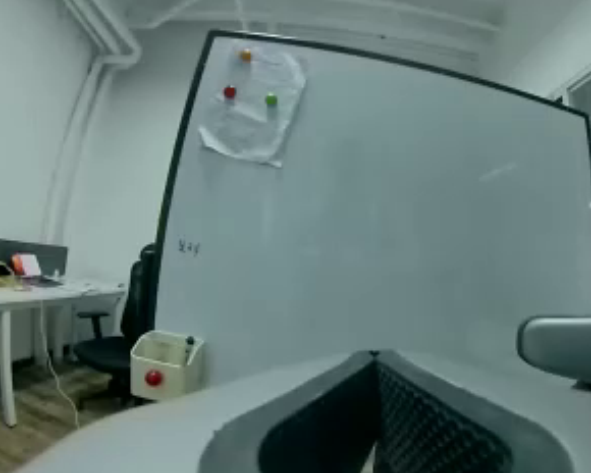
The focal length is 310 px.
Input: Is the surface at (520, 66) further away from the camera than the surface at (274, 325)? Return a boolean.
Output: true
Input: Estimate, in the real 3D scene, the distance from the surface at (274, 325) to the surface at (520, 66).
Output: 3.09 m
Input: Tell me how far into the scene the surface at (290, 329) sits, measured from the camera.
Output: 0.66 m
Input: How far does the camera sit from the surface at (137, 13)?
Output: 2.67 m
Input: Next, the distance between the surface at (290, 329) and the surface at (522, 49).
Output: 3.13 m
